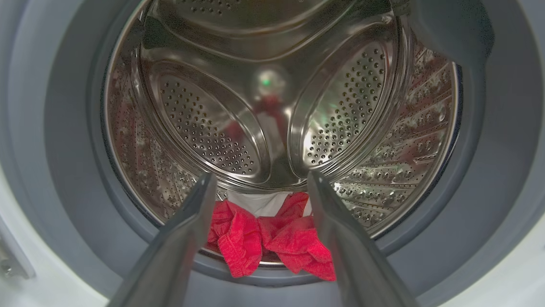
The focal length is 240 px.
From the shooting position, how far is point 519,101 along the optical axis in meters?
0.114

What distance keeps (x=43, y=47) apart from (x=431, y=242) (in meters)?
0.279

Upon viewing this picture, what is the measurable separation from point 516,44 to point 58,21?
0.699 feet

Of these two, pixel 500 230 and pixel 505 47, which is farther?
pixel 500 230

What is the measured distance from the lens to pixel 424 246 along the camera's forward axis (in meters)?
0.187

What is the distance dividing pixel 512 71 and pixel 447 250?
12.7cm

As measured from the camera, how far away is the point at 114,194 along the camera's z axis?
223 millimetres

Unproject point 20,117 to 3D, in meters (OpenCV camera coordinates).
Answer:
(-0.137, -0.020, 0.116)

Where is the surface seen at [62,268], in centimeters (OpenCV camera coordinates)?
(-14.9, 8.1, 15.1)

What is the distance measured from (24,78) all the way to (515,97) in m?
0.246

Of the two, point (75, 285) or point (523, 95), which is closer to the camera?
point (523, 95)

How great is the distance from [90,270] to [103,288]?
0.059 feet

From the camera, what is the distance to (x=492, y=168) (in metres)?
0.142

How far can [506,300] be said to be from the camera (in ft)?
0.642

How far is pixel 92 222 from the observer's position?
0.604 ft

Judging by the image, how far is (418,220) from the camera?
0.196m

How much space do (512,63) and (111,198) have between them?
30.1 cm

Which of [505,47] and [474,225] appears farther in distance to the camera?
[474,225]

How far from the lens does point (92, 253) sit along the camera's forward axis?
17.3cm

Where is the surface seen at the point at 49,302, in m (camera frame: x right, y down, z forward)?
(-0.181, 0.122, 0.170)

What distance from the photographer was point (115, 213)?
21.4cm
